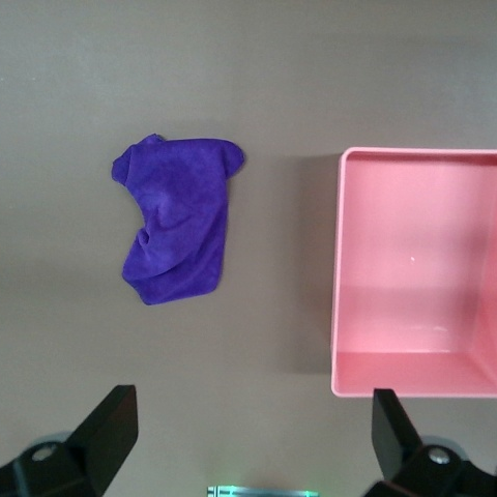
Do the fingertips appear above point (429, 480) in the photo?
Yes.

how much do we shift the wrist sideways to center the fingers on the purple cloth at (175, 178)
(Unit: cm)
The TCP must translate sideways to align with the purple cloth at (175, 178), by 13.2 cm left.

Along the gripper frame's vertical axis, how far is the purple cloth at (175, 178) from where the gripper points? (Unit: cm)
The up/down offset of the purple cloth at (175, 178) from the tool axis, in the gripper's frame, is 11.1 cm up.

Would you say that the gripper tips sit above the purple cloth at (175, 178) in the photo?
No.

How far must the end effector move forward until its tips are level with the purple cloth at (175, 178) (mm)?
The approach depth from the fingertips to the purple cloth at (175, 178) is about 387 mm.

